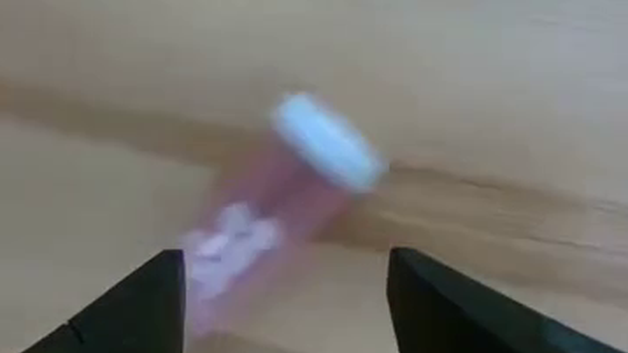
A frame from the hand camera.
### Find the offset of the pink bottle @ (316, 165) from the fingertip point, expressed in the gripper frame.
Right 0.7 centimetres; up 1.2 centimetres; forward 3.2 centimetres.

